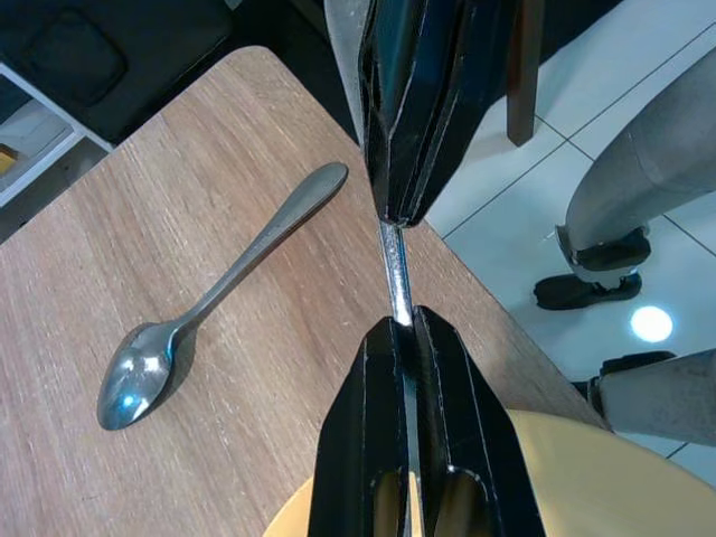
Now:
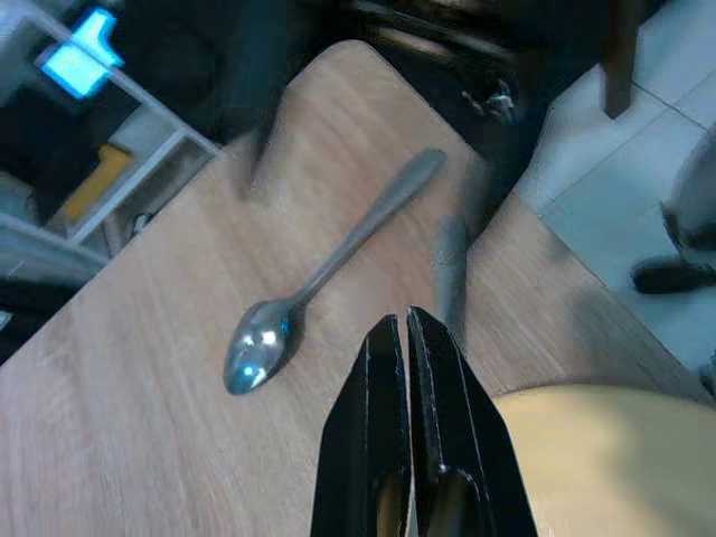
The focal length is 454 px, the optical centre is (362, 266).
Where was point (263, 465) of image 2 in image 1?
[140, 513]
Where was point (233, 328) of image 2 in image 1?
[111, 354]
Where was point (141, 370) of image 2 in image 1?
out of view
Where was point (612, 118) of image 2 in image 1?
[517, 145]
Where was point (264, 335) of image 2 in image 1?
[147, 361]
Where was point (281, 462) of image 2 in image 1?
[161, 507]
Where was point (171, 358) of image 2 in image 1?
[35, 390]
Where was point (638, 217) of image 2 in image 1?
[538, 238]
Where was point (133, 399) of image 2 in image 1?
out of view
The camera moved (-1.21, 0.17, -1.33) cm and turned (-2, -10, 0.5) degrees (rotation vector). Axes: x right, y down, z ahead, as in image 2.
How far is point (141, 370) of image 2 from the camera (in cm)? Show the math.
In image 1: out of view, so can't triangulate
Depth by eye: about 31.5 cm
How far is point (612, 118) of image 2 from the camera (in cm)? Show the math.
In image 1: (517, 145)
Lens distortion: small
Corrected for the turn = (517, 145) rotated by (2, 10, -0.5) degrees = (613, 115)
Shift in y = 115 - 118 = -3 px, too small to triangulate
Depth by eye: about 86.2 cm
